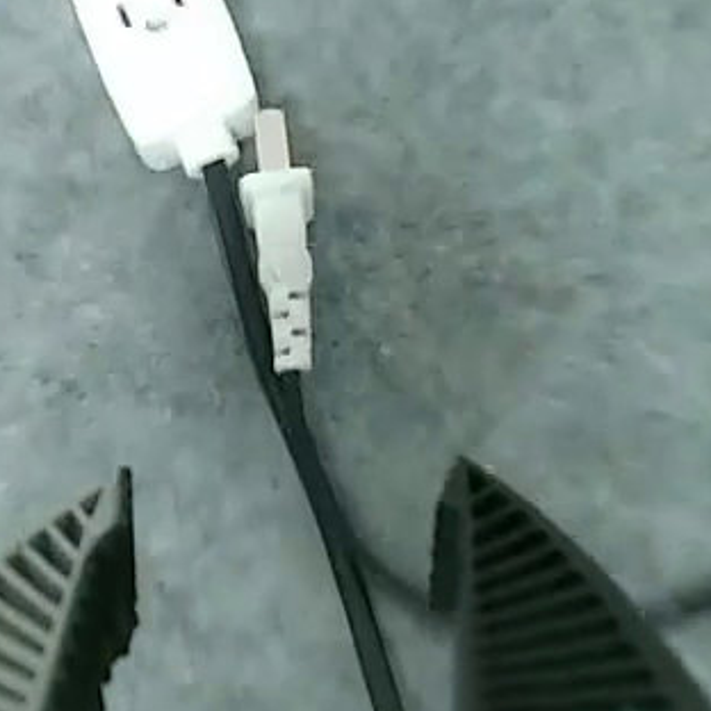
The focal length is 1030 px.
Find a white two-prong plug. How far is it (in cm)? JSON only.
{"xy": [276, 194], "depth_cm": 20.6}
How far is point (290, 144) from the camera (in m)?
0.233
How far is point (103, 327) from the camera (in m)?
0.227
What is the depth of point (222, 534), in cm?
21.2
